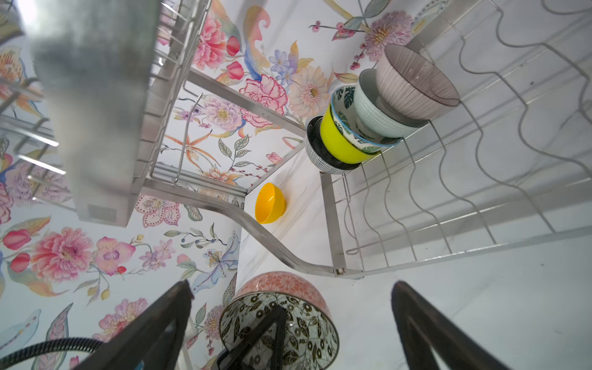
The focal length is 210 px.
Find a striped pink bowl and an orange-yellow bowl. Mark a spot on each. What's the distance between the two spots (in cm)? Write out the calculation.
Striped pink bowl: pixel (416, 89), depth: about 22.8 cm
Orange-yellow bowl: pixel (270, 216), depth: about 54.7 cm
Gap across the image: about 26.9 cm
Depth gap = 54.7 - 22.8 = 31.9 cm
Total distance = sqrt(gap across the image^2 + depth gap^2) = sqrt(26.9^2 + 31.9^2) = 41.7 cm
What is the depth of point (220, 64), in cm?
46.7
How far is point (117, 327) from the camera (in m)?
0.566
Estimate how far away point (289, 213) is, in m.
0.576
